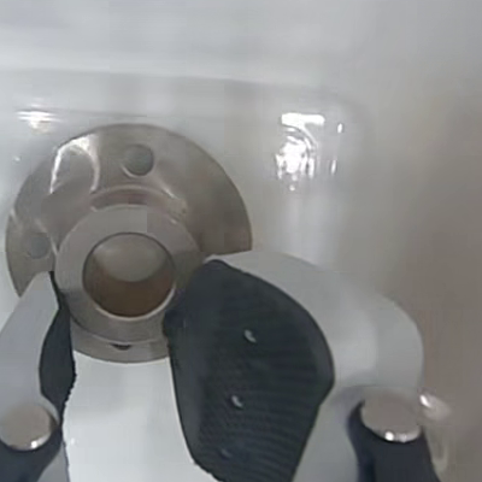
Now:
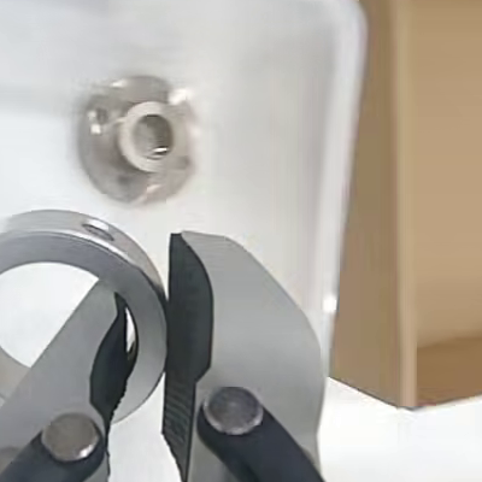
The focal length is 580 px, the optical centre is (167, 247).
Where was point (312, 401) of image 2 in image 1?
moved
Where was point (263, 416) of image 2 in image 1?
moved
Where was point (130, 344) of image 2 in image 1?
moved
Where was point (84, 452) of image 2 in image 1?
on the gripper
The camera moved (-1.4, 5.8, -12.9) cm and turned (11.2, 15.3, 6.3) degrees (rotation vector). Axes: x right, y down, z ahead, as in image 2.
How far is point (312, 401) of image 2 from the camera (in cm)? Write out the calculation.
Match in image 1: it moved, so can't triangulate
Estimated depth ≈ 8.9 cm
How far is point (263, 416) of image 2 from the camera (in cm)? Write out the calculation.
Match in image 1: it moved, so can't triangulate
Estimated depth ≈ 8.4 cm
